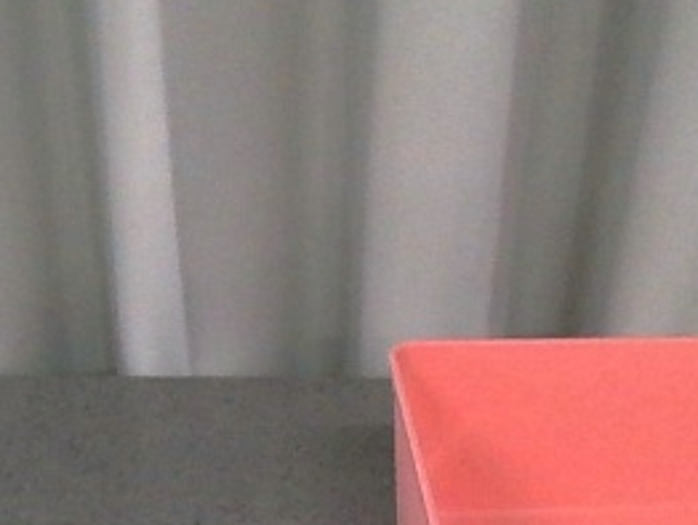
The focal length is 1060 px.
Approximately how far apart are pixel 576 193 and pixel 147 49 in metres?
0.283

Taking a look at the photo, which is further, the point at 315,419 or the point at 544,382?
the point at 315,419

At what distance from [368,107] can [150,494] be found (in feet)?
0.860

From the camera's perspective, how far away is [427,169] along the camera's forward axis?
25.84 inches

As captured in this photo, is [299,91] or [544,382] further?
[299,91]

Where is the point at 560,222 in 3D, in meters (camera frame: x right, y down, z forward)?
(0.137, -0.025, 0.700)

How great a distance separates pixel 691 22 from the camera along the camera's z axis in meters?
0.620

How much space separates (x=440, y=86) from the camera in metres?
0.633

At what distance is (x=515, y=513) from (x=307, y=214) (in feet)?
0.760

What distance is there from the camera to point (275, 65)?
63.7 centimetres

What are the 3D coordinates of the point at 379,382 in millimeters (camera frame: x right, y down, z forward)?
(20, 81, 711)

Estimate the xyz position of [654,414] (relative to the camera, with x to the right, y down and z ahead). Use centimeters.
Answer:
(16.2, 8.1, 56.7)

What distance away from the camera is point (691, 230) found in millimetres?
665

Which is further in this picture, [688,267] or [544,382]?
[688,267]

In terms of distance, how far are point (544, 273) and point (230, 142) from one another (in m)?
0.226

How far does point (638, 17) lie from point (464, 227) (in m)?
0.157

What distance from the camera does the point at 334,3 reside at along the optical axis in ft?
2.071

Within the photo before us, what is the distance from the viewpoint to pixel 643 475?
1.911ft

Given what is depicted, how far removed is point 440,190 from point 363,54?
0.094 m

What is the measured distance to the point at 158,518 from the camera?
0.565 metres

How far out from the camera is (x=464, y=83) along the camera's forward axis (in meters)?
0.631
